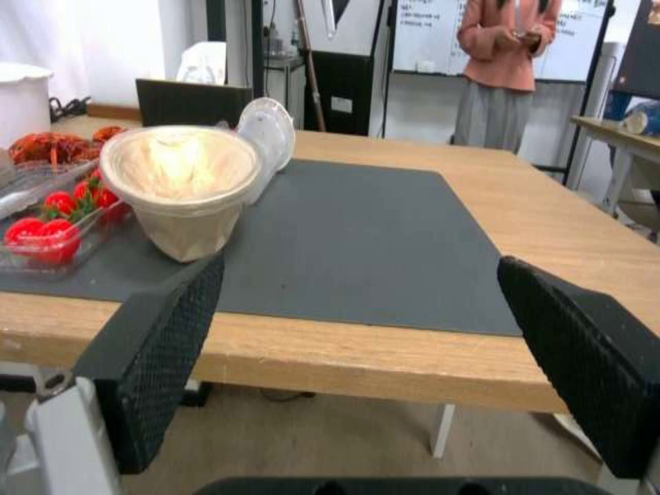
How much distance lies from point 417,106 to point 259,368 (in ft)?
9.130

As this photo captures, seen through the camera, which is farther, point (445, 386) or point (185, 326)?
point (445, 386)

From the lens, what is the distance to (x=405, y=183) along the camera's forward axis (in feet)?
1.730

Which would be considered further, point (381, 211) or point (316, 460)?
point (316, 460)

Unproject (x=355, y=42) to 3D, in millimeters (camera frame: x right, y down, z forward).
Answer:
(186, -1169, 2496)

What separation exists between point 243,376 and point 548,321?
0.188 metres

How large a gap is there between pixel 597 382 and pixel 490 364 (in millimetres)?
161

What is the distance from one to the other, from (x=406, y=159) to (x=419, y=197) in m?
0.188

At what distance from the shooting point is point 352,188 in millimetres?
497

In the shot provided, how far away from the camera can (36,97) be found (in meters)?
0.480

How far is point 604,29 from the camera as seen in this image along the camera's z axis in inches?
90.32

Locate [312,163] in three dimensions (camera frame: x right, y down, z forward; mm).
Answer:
(-33, -115, 590)

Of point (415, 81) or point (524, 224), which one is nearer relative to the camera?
point (524, 224)

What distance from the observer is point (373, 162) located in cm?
61.8

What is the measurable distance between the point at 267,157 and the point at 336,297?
0.223 m

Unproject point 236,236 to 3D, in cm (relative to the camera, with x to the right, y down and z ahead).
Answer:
(-10.1, -1.0, 35.4)

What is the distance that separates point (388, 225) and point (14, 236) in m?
0.354

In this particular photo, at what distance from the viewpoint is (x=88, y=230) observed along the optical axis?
0.996 ft

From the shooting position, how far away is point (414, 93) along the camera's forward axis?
2695mm

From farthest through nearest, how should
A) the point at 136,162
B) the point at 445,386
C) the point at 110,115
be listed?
the point at 110,115
the point at 136,162
the point at 445,386

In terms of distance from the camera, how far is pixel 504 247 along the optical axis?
0.366 m

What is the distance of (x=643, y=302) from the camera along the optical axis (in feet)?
0.956

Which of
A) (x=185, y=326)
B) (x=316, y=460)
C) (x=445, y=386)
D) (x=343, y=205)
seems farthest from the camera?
(x=316, y=460)
